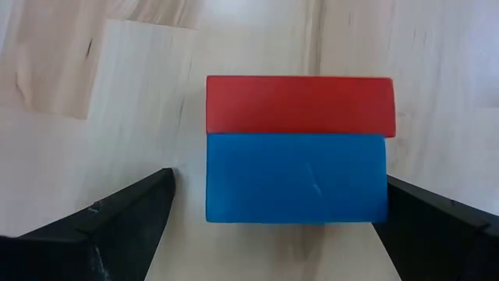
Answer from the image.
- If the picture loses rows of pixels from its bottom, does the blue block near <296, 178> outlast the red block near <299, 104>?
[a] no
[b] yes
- a
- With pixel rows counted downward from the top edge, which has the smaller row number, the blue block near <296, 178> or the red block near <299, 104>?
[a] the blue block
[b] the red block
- b
